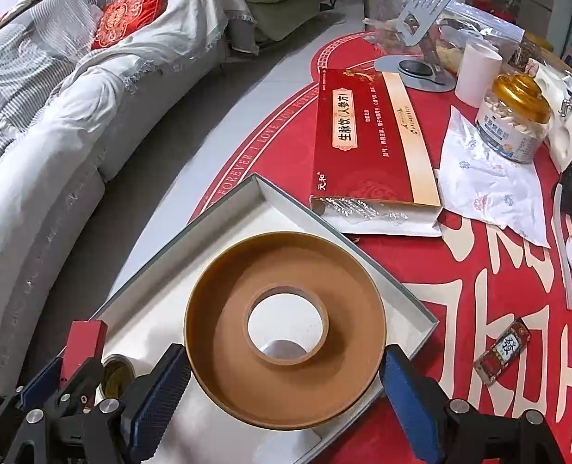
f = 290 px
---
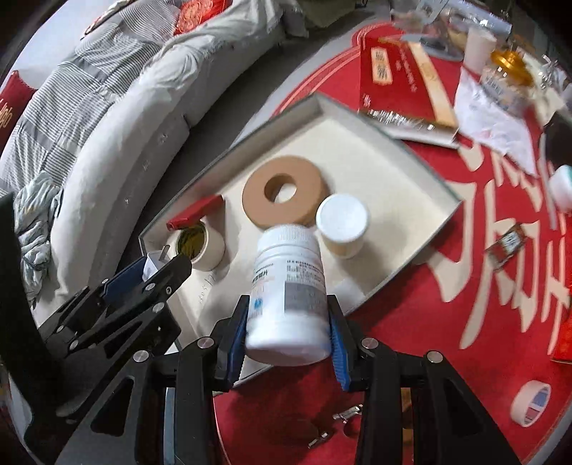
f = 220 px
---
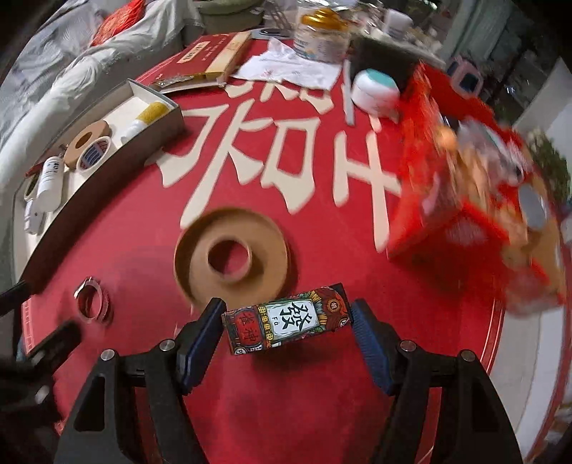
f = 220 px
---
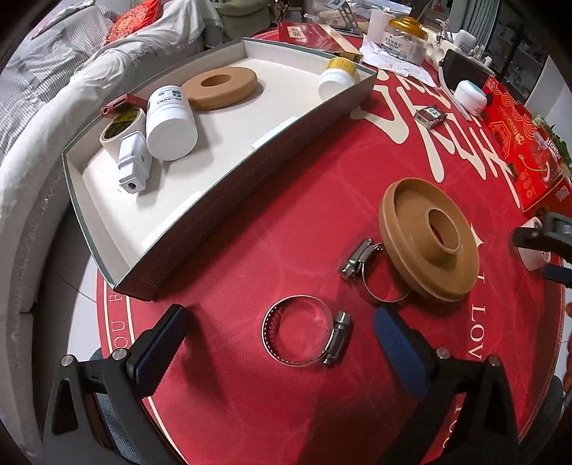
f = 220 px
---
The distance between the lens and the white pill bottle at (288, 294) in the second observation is 3.6 inches.
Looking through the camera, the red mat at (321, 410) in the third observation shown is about 4.9 inches away.
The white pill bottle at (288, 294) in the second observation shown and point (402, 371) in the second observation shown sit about 2.2 inches from each other.
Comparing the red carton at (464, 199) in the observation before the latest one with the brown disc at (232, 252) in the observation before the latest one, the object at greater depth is the brown disc.
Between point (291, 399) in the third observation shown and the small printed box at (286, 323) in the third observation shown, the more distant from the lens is point (291, 399) in the third observation shown.
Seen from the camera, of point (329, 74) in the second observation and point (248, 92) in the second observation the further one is point (248, 92) in the second observation.
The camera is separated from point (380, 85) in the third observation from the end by 8.4 inches.
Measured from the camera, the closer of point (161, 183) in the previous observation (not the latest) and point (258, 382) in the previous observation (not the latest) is point (258, 382) in the previous observation (not the latest).
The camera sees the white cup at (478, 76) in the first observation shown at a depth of 12.1 inches.
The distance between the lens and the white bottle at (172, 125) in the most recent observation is 4.7 inches.
